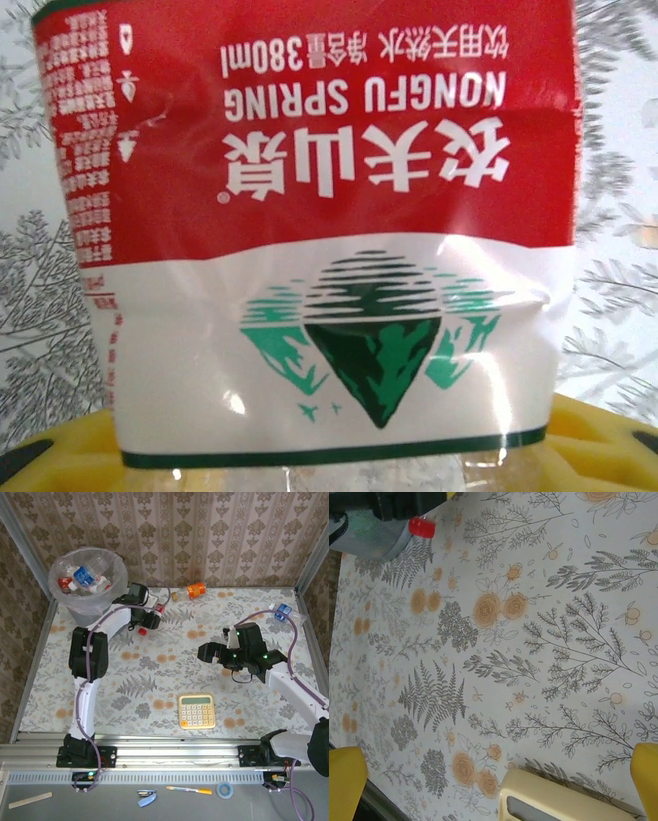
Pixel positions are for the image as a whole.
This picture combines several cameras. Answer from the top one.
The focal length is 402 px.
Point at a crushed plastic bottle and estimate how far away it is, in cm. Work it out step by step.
Pixel: (329, 204)
Opposite edges: (76, 246), (574, 246)
Apparent size = 574 - 76 = 498 px
Real size: about 7.5 cm
Distance = focal length * real size / apparent size = 402 * 7.5 / 498 = 6.1 cm
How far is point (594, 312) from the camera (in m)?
0.147
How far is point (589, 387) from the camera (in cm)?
14.5
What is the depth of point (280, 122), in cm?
5.6
